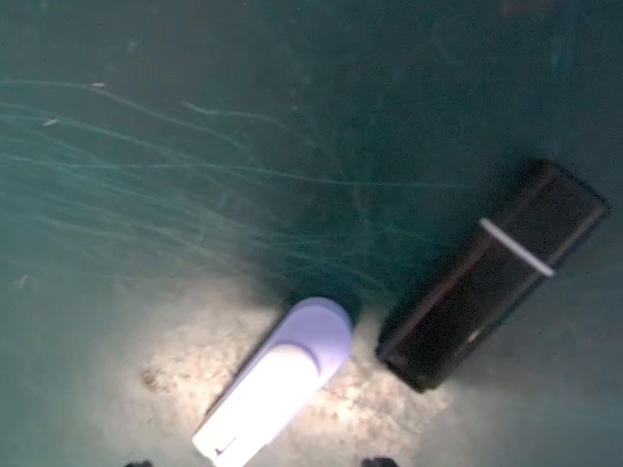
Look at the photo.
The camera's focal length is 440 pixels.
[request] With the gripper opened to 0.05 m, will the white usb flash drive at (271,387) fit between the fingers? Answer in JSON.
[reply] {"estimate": true}
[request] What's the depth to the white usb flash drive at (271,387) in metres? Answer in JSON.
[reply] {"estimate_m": 0.121}
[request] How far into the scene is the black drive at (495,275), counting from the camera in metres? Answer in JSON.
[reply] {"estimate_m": 0.099}
